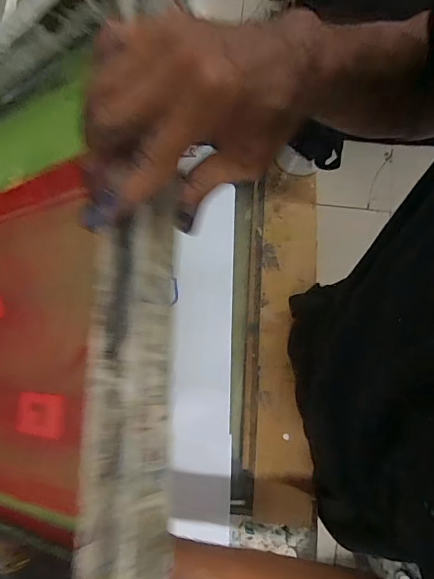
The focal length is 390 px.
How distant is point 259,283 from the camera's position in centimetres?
58.5

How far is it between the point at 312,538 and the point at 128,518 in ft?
1.398

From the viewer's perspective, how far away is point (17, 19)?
1.044 feet

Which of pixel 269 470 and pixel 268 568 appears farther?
pixel 269 470

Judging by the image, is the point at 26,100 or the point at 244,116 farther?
the point at 26,100

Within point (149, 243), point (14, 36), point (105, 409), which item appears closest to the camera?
point (105, 409)

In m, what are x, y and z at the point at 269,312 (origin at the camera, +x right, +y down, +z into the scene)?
(0.067, 0.039, 0.572)

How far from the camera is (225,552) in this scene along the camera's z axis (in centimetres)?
38.0

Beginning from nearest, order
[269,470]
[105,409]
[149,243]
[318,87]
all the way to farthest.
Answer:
[105,409] → [149,243] → [318,87] → [269,470]

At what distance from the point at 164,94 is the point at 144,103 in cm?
1.1

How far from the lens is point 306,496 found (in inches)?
20.23

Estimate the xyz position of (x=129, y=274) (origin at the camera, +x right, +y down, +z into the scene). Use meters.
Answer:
(-0.047, -0.006, 0.201)

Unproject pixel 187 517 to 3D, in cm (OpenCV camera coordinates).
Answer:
(-4.0, 30.1, 48.2)

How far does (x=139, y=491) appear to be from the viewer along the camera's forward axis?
0.586ft

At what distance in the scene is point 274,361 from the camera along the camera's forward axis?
1.819 ft

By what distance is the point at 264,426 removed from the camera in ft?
1.756

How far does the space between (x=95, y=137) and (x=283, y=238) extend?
0.429m

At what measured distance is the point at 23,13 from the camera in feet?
1.036

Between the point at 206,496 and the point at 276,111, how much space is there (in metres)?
0.460

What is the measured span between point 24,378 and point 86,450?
0.123 m

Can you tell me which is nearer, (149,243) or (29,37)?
(149,243)

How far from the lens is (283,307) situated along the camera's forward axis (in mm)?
575

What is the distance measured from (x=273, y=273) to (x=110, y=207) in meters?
0.411
